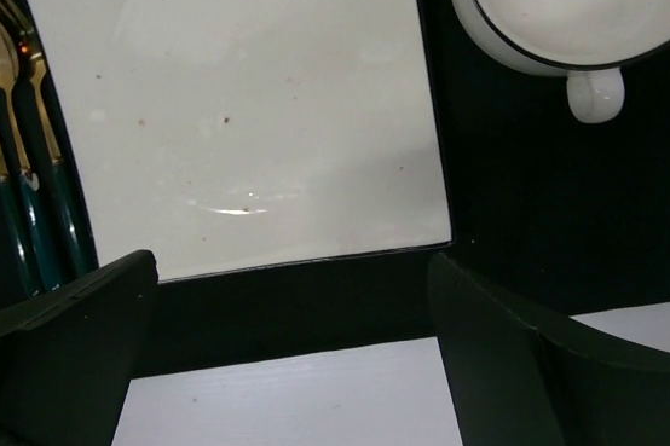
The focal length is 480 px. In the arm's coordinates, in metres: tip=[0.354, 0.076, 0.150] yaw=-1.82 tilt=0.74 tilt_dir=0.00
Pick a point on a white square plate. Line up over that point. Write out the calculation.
White square plate: pixel (237, 61)
Where the gripper would land: (345, 203)
Offset right in the picture: about -0.061 m
Offset up in the picture: about 0.077 m
Picture right, in the arm's axes = (cos(yaw), sin(yaw)) = (cos(-1.82), sin(-1.82)) = (-0.247, -0.969)
Picture up, in the arm's axes = (-sin(yaw), cos(yaw)) = (0.969, -0.247)
Move = offset right * picture right + offset up * picture up = -0.061 * (-0.247, -0.969) + 0.077 * (0.969, -0.247) = (0.090, 0.040) m
Goal = tip + move = (0.354, 0.076) + (0.090, 0.040) = (0.444, 0.116) m
Length of the move = sqrt(0.090^2 + 0.040^2) = 0.098 m
Lined up to begin with (within 0.02 m)? 0.098 >= 0.02, so no
